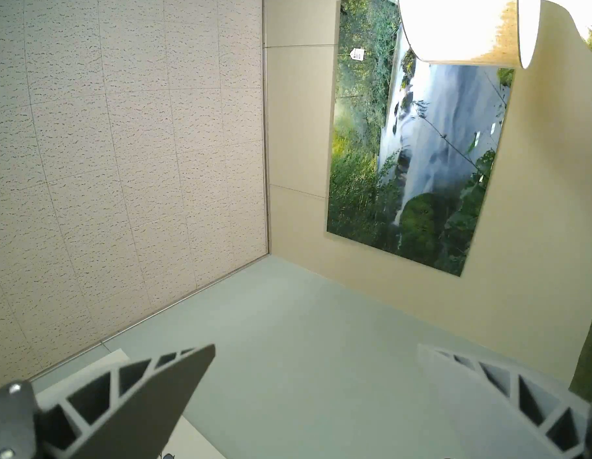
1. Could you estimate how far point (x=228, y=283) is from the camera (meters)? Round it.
1.95m.
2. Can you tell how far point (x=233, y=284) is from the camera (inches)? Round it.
76in.
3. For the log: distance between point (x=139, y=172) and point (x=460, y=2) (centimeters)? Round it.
138cm.
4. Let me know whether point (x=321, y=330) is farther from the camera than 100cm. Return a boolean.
True
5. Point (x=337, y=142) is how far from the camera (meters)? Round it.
1.68m.
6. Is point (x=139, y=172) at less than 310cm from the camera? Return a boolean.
True
